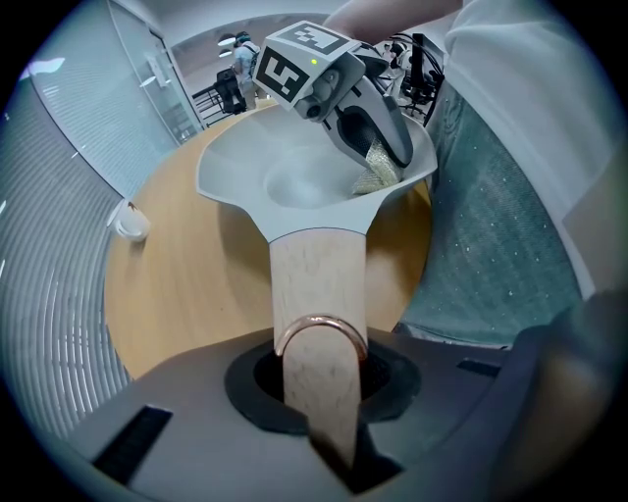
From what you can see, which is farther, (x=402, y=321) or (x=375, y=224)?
(x=375, y=224)

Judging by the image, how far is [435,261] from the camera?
0.487ft

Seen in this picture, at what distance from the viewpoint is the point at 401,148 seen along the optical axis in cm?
12.2

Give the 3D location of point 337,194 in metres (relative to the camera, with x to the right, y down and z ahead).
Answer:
(0.028, -0.077, 0.201)

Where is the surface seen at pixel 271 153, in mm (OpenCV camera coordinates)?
(-83, -173, 234)

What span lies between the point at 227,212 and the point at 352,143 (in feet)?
0.69

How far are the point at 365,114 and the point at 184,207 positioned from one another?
34.8cm

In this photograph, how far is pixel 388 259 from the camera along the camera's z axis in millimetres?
162

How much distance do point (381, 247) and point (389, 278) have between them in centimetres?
3.8

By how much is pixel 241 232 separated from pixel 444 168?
10.92 inches

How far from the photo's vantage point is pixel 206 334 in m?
0.14

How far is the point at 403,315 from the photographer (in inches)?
5.37

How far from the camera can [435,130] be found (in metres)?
0.14

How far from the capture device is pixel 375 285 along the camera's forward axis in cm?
15.2

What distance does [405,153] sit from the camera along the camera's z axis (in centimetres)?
12.4

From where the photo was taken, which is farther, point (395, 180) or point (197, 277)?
point (197, 277)

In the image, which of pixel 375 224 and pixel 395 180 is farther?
pixel 375 224
